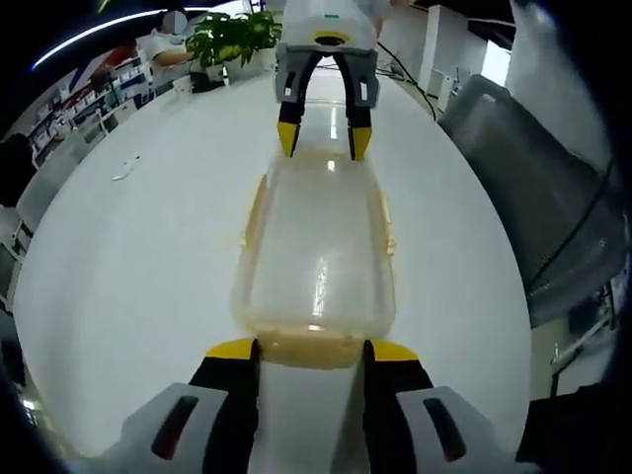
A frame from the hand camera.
> Is the camera more than 7 centimeters away from the spot at pixel (176,364)?
a. Yes
b. No
a
> Judging by depth only, is the spot at pixel (358,77) nearer to the viewer than the spot at pixel (324,155)?
a. No
b. Yes
b
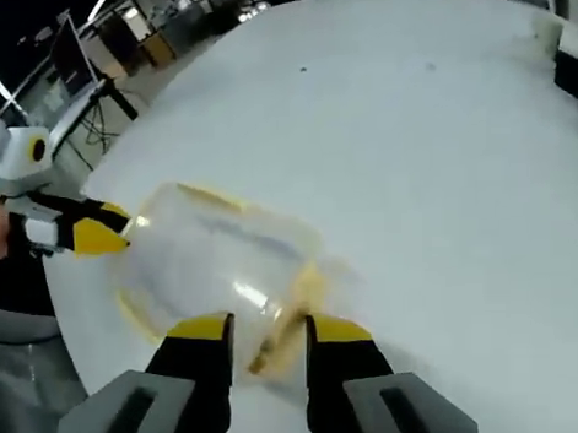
> Is the camera more than 3 centimeters away from the spot at pixel (168,371)?
a. No
b. Yes
b
> Judging by depth only, is the spot at pixel (422,176) nearer to the viewer than the spot at pixel (403,348)?
a. Yes
b. No
b
